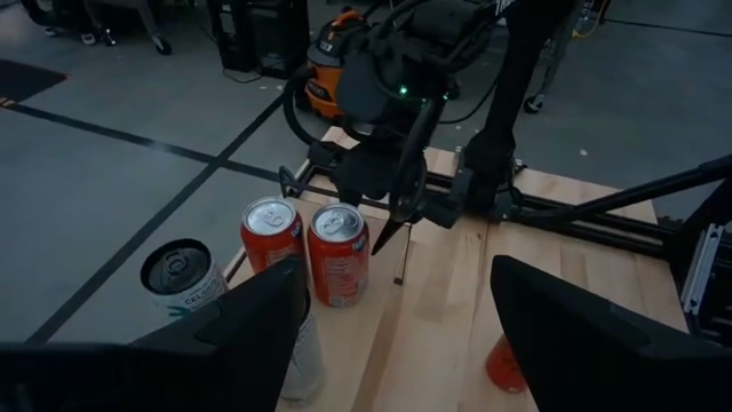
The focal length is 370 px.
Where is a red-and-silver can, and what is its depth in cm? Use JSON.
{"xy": [270, 216], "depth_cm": 37.3}
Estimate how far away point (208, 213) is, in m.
1.88
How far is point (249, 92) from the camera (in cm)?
276.8
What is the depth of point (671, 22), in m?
3.98
